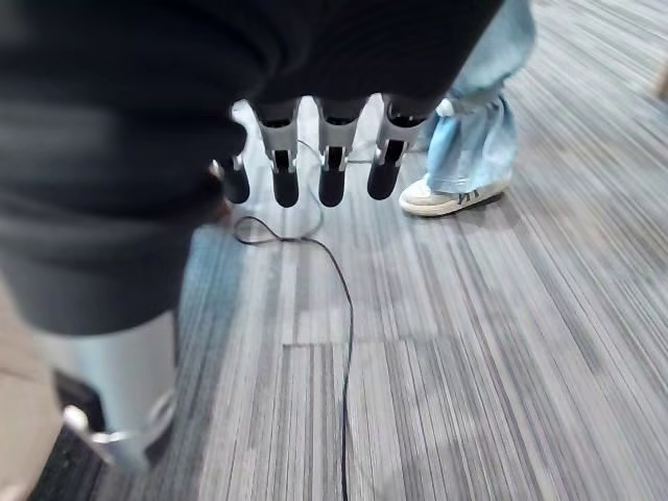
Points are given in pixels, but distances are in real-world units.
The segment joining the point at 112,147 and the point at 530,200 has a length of 1085 mm.
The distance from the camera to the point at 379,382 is 647 mm.
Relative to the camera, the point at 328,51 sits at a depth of 70 mm.
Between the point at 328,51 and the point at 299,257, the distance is 794 mm.
